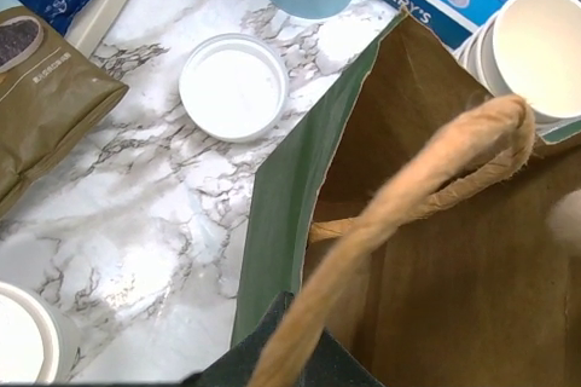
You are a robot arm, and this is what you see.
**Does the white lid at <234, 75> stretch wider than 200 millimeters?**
No.

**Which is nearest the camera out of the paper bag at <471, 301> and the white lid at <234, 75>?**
The paper bag.

